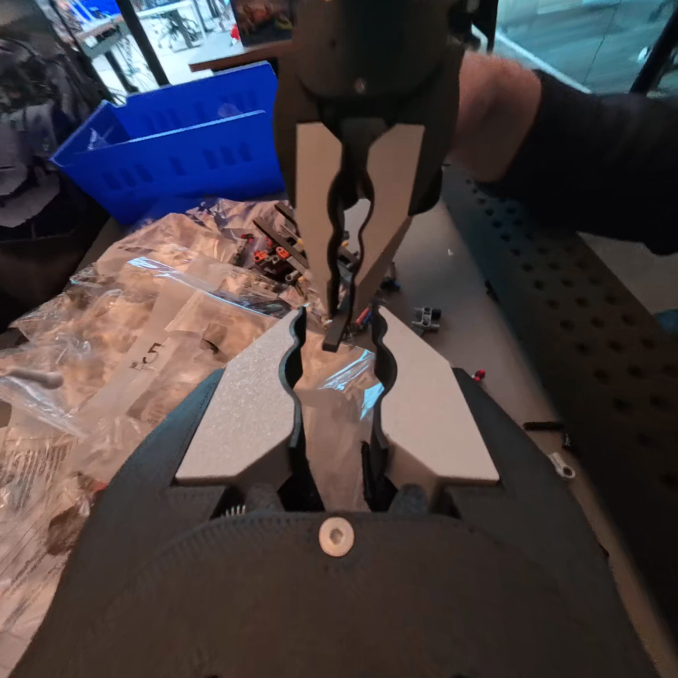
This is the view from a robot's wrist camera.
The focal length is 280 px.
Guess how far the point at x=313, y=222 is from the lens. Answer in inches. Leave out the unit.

6.0

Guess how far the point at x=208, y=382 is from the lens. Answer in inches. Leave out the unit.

3.4

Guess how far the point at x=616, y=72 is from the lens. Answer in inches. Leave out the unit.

81.2

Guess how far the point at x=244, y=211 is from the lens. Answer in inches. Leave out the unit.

14.5

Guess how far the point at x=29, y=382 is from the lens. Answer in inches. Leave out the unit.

8.8

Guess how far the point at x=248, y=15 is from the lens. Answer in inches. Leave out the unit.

45.0

